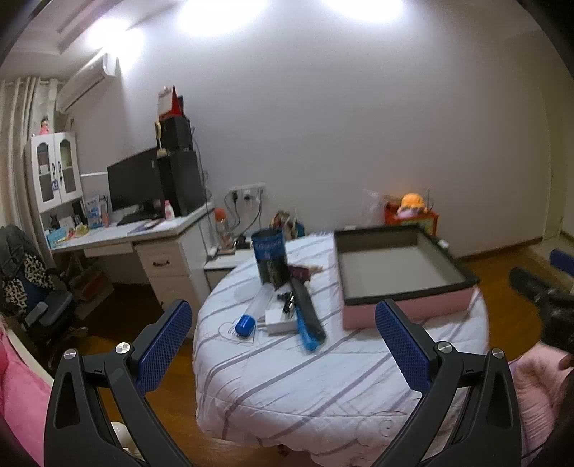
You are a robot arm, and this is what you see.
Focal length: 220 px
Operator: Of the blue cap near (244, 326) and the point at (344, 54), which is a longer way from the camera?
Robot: point at (344, 54)
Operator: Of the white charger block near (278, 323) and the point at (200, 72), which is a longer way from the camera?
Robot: point at (200, 72)
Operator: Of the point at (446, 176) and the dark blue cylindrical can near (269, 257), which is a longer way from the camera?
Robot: point at (446, 176)
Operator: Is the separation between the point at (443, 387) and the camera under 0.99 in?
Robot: no
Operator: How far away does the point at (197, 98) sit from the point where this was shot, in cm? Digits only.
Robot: 121.8
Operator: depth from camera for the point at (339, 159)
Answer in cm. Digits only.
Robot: 130.7
